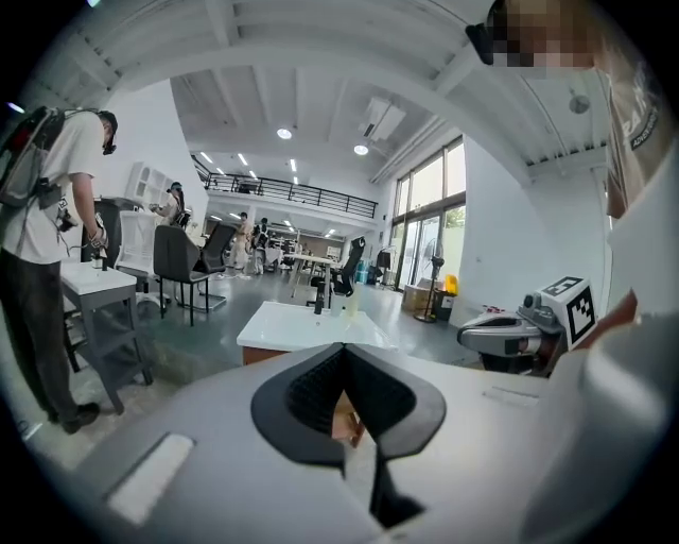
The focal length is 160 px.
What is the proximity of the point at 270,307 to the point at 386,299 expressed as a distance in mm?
3377

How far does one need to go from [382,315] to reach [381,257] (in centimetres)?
324.3

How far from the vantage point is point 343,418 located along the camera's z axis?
1.915ft

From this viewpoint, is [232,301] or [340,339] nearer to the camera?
[340,339]

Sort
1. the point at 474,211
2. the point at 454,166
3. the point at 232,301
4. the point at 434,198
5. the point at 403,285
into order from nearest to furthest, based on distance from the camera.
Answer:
the point at 232,301, the point at 474,211, the point at 454,166, the point at 434,198, the point at 403,285

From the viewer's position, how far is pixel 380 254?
5579 millimetres

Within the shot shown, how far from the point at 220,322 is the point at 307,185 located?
622.7 cm

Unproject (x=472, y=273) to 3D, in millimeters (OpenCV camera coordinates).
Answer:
(2280, 89, 2360)

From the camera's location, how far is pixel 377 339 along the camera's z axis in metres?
0.651

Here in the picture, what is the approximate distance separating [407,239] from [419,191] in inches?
62.73

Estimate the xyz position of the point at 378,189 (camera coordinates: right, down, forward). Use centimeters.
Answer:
(160.8, -354.4, 669.3)

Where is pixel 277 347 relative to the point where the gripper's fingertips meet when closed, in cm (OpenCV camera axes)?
(-22.2, 20.9, 36.7)

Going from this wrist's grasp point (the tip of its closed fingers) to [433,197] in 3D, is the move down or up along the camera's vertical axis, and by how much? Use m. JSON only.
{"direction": "up", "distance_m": 2.049}

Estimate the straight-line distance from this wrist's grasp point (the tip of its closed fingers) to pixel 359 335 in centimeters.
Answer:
62.5

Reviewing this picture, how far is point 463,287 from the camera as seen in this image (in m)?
2.503

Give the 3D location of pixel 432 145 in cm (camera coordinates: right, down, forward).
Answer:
(257.4, -354.0, 356.4)

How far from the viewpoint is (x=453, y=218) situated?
3238 millimetres

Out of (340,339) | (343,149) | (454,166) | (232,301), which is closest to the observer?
(340,339)

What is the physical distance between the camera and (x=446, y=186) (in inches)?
135.08

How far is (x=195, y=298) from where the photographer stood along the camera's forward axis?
1618 millimetres

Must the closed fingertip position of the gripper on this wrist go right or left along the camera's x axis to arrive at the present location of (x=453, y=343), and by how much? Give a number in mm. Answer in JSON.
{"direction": "right", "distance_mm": 1421}

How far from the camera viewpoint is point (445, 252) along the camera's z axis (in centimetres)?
340.6

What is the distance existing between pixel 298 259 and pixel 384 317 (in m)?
1.688

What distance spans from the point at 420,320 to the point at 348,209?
5360 mm

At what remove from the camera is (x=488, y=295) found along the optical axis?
6.579 feet

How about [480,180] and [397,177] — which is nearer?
[480,180]

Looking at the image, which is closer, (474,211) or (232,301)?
(232,301)
